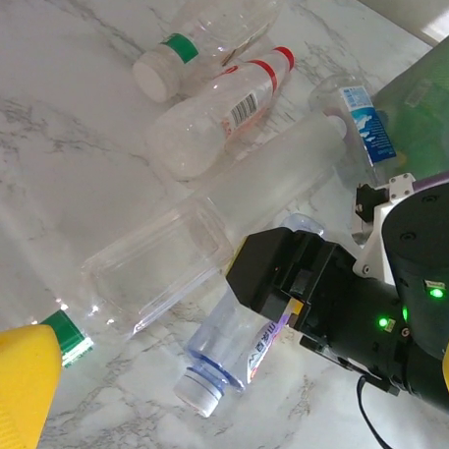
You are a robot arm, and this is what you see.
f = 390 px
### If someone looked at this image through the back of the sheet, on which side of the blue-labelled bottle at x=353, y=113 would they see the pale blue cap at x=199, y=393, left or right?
right

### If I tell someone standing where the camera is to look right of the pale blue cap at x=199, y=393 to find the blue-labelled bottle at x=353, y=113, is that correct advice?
yes

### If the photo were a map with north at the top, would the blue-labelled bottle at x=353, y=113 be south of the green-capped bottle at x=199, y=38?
yes

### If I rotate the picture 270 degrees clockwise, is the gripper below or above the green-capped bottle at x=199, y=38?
above

